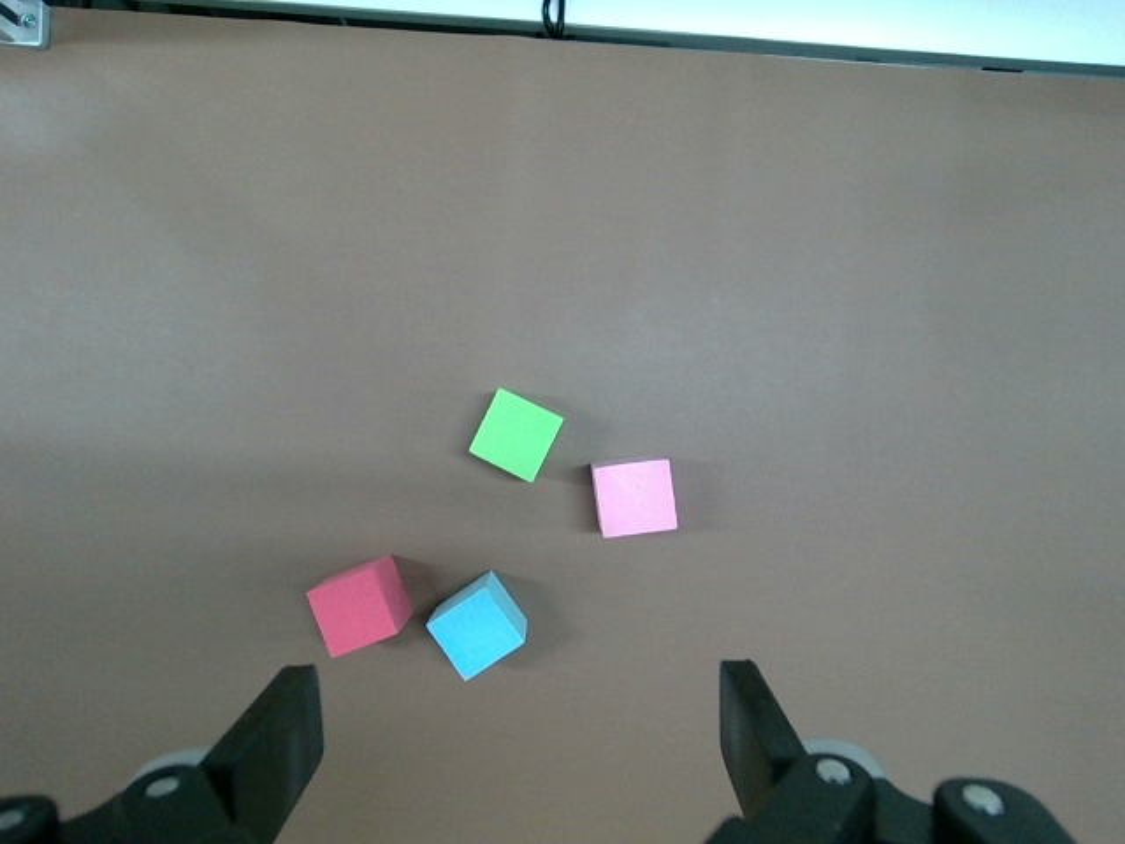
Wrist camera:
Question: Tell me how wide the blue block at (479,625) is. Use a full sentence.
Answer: The breadth of the blue block at (479,625) is about 7.0 cm.

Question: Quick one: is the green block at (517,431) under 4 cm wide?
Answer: no

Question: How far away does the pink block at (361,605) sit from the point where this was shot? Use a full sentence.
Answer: The pink block at (361,605) is at a depth of 56.5 cm.

